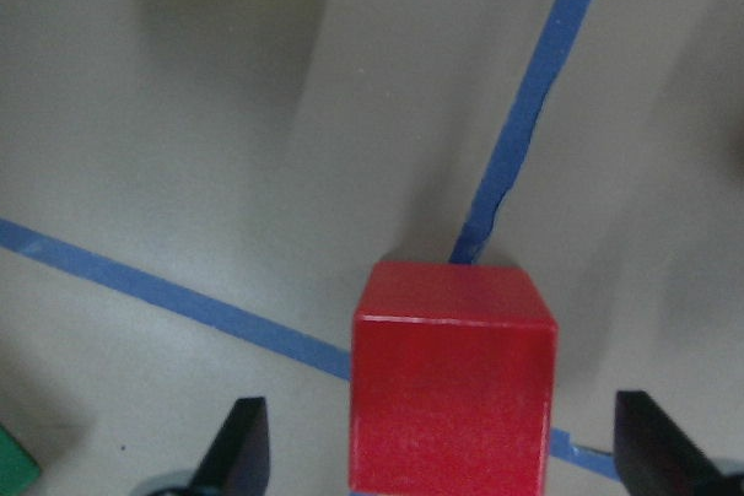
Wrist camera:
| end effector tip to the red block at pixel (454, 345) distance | 36 millimeters |
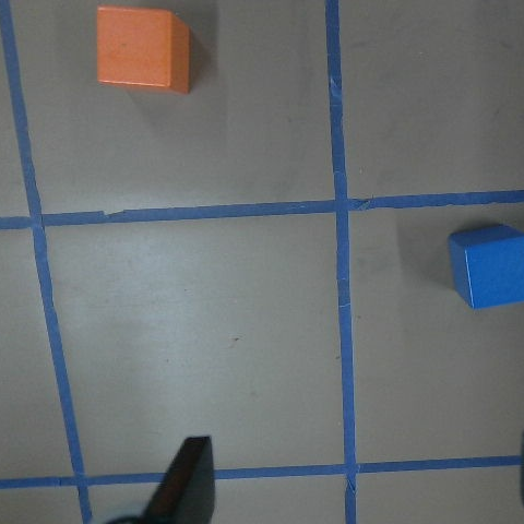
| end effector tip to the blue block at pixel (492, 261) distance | 240 millimeters |
